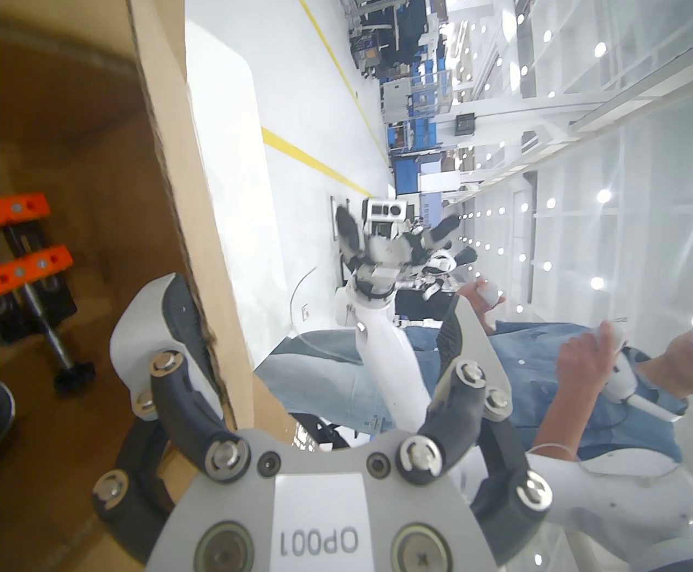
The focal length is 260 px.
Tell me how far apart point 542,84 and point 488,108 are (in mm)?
1371

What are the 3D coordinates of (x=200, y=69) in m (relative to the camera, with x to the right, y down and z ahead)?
(-0.224, -0.334, 0.364)

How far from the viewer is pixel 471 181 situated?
8193 millimetres

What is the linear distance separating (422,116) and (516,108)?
2273mm

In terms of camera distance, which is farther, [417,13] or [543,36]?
[543,36]

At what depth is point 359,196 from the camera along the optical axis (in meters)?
4.18

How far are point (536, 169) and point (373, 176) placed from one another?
16.946 ft

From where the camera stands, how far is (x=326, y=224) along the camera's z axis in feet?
8.96

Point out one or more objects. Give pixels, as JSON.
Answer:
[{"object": "clamp", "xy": [29, 239]}]

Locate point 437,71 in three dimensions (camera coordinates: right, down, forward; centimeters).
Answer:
(226.9, -527.3, 625.7)

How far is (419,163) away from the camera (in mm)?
7927

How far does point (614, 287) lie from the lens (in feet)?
17.89

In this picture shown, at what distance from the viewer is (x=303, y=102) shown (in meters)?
2.20

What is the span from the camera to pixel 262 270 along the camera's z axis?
1.770 feet

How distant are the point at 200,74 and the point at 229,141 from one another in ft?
0.34

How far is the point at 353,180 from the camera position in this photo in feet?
12.59

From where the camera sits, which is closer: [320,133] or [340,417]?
[340,417]
